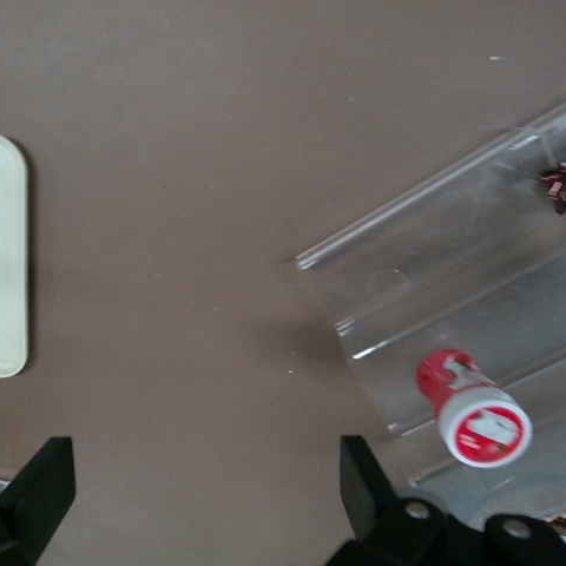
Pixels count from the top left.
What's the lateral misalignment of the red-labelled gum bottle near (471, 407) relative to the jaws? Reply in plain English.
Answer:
Taken left-right from the claw, the red-labelled gum bottle near (471, 407) is located 0.163 m to the right.
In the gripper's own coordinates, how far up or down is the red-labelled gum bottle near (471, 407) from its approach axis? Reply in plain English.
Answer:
For the arm to point straight at the red-labelled gum bottle near (471, 407), its up/down shift in the gripper's frame is 0.047 m down.
